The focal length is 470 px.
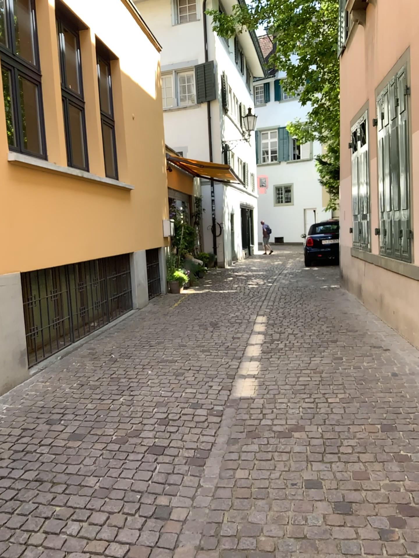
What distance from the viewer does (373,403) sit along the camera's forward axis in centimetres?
349

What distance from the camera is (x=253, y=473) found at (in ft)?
8.76

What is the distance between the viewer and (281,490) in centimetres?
248

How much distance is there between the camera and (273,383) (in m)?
4.09

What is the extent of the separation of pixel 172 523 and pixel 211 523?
0.19 meters

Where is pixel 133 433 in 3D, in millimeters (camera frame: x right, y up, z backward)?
(-531, -1077, -3219)

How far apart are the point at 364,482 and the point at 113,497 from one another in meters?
1.34

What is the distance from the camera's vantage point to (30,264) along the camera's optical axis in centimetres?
449

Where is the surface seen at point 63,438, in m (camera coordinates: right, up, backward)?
(-1.00, -1.09, -3.17)

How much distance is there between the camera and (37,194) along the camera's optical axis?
4.55 metres

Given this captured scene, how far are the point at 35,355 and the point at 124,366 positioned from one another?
38.6 inches

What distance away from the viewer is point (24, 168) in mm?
4410

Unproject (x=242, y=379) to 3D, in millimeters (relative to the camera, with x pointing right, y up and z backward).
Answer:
(289, -925, -4242)

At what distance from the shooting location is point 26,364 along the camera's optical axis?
4.40 metres

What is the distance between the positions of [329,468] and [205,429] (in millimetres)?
946

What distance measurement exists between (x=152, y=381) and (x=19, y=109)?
9.13 ft

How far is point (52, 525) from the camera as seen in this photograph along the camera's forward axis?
7.45 ft
